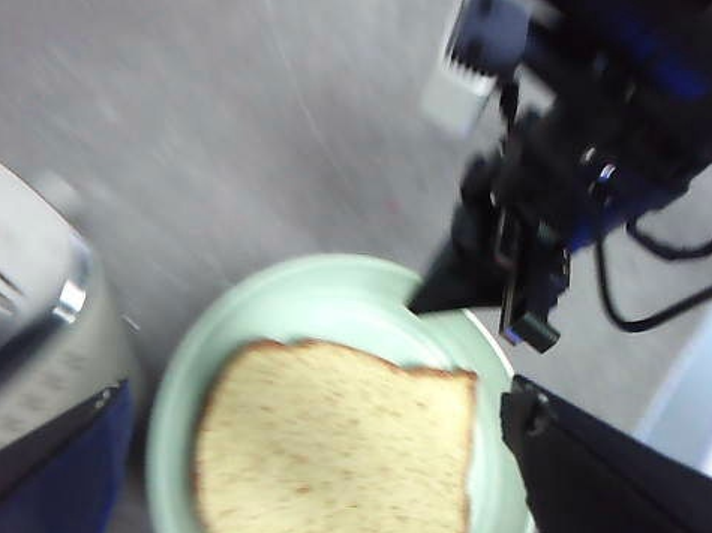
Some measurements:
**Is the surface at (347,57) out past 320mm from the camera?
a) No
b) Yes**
b)

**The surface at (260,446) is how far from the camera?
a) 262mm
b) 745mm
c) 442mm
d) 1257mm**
c)

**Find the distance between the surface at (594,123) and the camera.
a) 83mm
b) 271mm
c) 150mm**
b)

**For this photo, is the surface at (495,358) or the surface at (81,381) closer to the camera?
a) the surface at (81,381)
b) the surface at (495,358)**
a)

